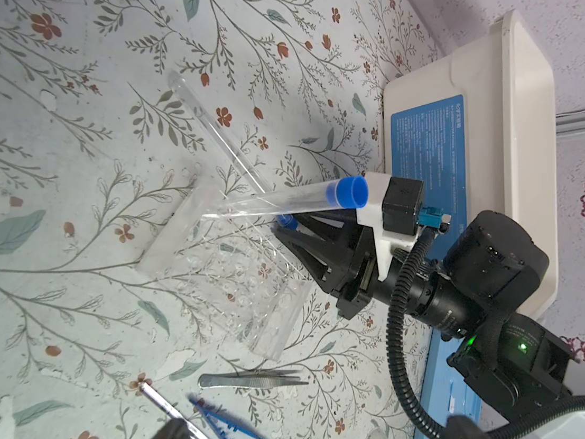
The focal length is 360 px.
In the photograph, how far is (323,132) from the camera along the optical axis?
16.11 inches

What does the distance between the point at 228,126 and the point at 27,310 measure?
0.628 ft

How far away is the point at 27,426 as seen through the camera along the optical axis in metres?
0.222

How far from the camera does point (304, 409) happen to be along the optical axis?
37.8 cm

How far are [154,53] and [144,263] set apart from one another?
14.8cm

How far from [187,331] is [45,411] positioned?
9.6cm

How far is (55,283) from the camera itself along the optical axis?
0.235m

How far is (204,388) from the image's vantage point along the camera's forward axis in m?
0.300

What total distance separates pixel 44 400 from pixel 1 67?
187 mm

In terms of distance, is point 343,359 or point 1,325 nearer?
point 1,325

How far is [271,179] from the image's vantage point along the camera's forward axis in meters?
0.356

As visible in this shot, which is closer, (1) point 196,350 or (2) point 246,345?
(1) point 196,350

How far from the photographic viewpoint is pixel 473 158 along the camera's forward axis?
0.391 metres

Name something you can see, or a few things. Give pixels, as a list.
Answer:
- see-through tube holder [230,281]

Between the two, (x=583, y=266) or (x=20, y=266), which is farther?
(x=583, y=266)

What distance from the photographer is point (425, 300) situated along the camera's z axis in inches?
12.49

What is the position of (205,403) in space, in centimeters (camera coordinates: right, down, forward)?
(-7.2, 14.4, 29.9)

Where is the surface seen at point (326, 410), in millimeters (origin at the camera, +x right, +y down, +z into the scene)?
(40, 207, 400)
